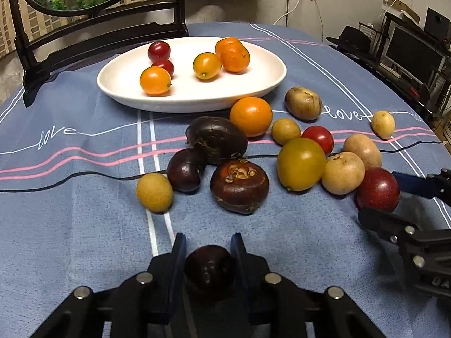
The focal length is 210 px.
> From the camera's view, which side of the red tomato at (318, 134) should I push, left or right, to slide it away from the dark fruit at (238, 185)?
left
> If the red tomato at (318, 134) rolls and bumps the dark fruit at (238, 185), does the dark fruit at (238, 185) get pushed left or right as the camera sees it?
left
> Is the pixel column number of the yellow-green fruit at (155, 192) lower than that of the image's centre column?
yes
